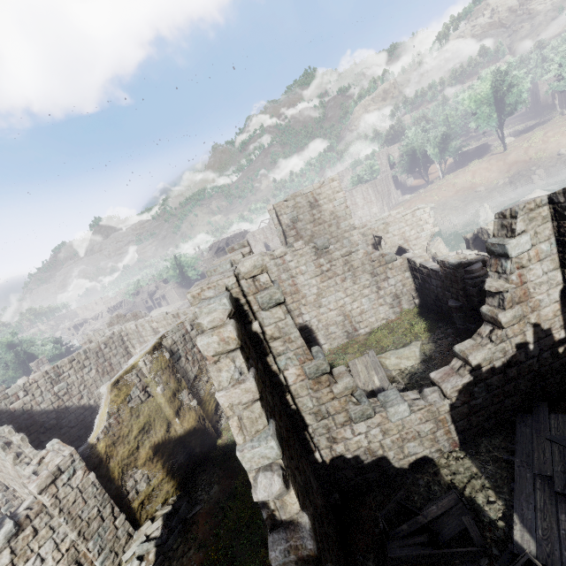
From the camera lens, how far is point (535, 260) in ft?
26.0

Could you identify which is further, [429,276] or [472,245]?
[472,245]

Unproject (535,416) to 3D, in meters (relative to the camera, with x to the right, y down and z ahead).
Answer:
(7.60, 4.03, 8.52)

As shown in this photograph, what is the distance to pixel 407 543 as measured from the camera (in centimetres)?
715

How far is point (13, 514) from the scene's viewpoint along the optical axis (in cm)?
884

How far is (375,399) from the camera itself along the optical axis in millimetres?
9070

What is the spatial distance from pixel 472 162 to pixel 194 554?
64387 mm

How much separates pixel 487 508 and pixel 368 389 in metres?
5.81

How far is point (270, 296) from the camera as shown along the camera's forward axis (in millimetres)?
7473

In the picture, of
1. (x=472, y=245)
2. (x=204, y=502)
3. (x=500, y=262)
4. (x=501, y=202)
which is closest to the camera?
(x=500, y=262)

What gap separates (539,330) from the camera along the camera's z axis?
331 inches

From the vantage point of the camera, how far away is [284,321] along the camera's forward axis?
7695mm

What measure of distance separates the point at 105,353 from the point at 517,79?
63.7 m

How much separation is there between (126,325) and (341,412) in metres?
19.8

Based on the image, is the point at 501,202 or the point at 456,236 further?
the point at 501,202

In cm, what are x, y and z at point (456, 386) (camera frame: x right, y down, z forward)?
(517, 306, 841)

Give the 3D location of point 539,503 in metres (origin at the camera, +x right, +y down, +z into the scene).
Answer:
(6.09, 5.23, 6.71)

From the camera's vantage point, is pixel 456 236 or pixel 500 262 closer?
pixel 500 262

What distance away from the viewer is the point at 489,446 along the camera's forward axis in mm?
8555

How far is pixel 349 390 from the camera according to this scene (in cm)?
820

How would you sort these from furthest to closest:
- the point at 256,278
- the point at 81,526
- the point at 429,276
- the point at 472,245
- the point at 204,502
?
the point at 472,245, the point at 429,276, the point at 204,502, the point at 81,526, the point at 256,278

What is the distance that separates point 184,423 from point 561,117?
217ft

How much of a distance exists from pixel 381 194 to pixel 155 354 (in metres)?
48.0
